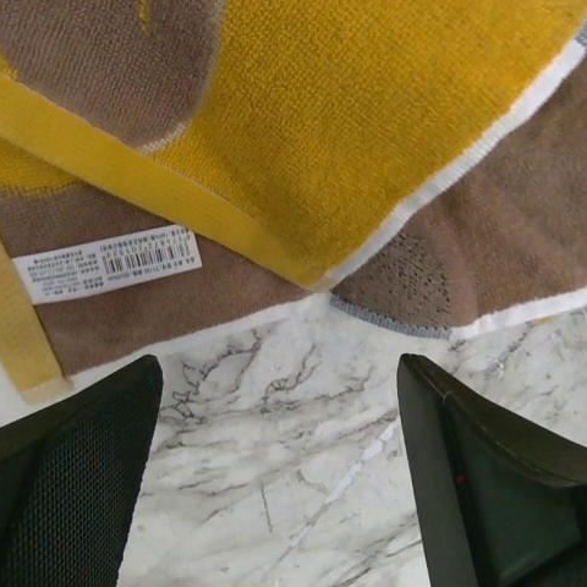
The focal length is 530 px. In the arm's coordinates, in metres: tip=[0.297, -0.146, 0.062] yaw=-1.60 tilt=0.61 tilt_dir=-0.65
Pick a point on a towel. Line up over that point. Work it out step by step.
Towel: pixel (179, 164)
Spot straight below the gripper: (230, 303)
Gap right in the image ~ -0.016 m
Gap up in the image ~ 0.052 m
Image right, in the arm's axes = (cos(yaw), sin(yaw)) = (cos(-1.60), sin(-1.60)) = (-0.029, -1.000)
Image up, in the arm's axes = (-sin(yaw), cos(yaw)) = (1.000, -0.029)
Move = gap right * image right + gap up * image up = -0.016 * (-0.029, -1.000) + 0.052 * (1.000, -0.029) = (0.052, 0.014) m
Goal = tip + move = (0.297, -0.146) + (0.052, 0.014) = (0.349, -0.132) m
Distance to move = sqrt(0.052**2 + 0.014**2) = 0.054 m
Lined up to begin with (within 0.02 m)? 0.054 >= 0.02, so no
